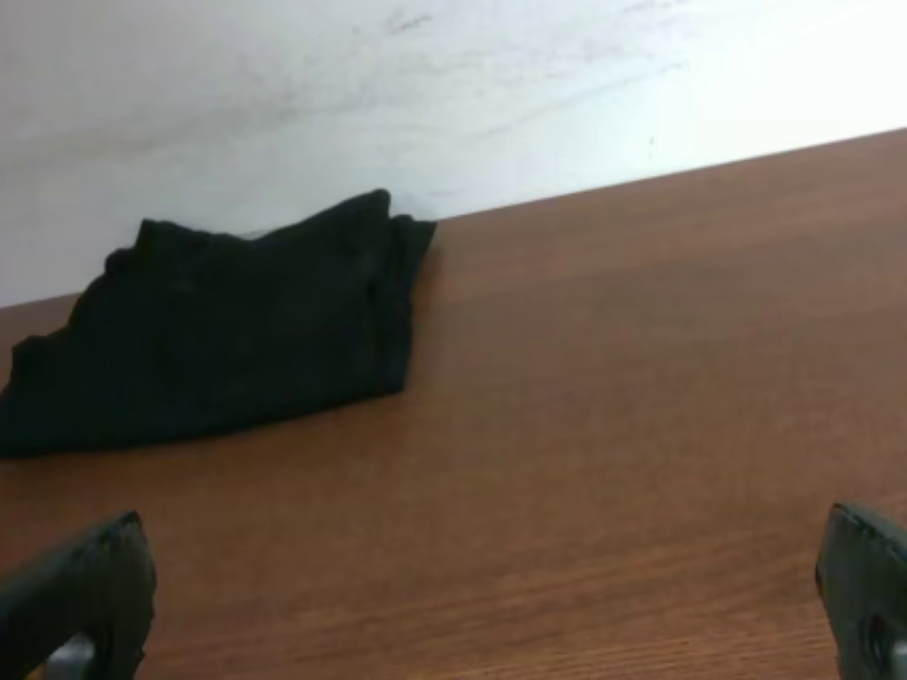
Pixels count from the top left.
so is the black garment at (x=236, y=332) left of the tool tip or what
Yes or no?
yes
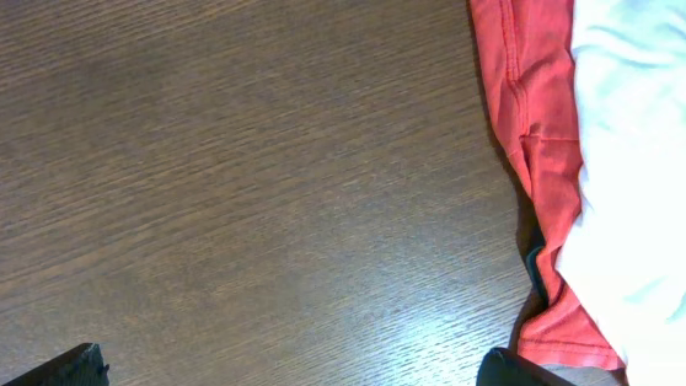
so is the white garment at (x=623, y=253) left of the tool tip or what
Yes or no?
no
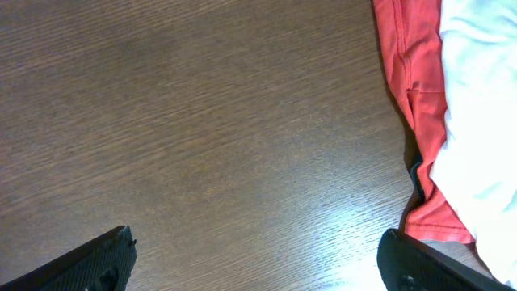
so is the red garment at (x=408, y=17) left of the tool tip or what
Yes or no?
no
